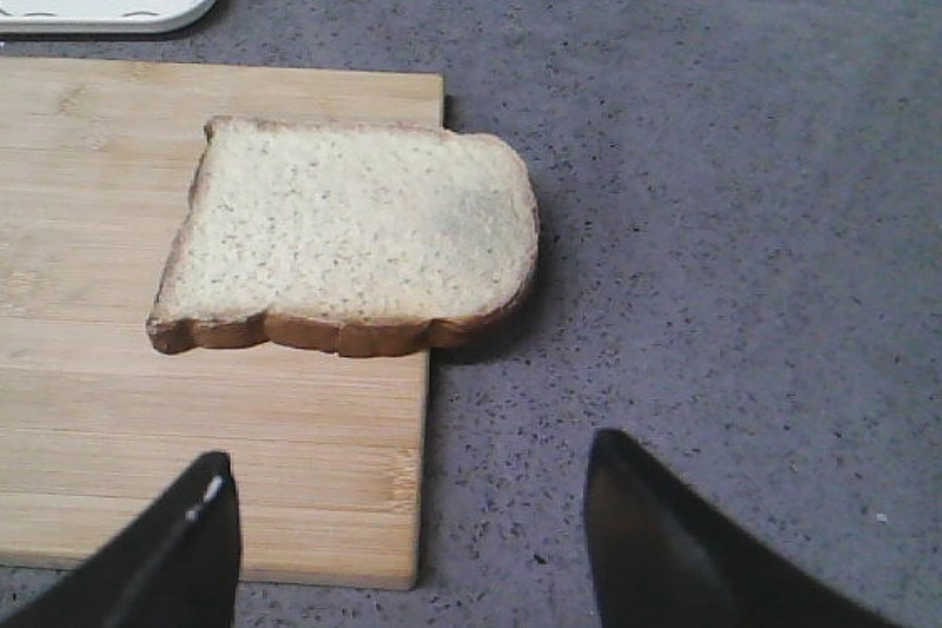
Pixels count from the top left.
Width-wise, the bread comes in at 0.14 m.
